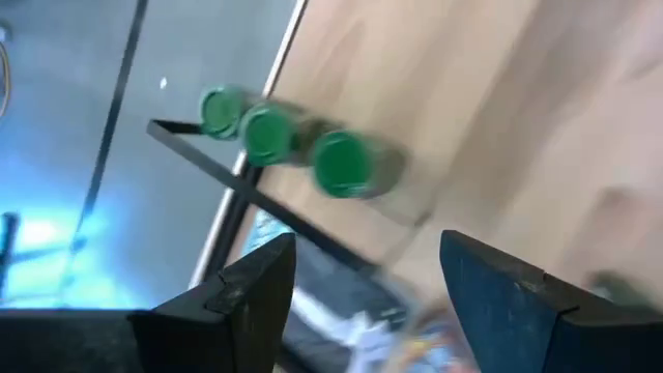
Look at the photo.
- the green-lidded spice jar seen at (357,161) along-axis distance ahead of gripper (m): 0.12
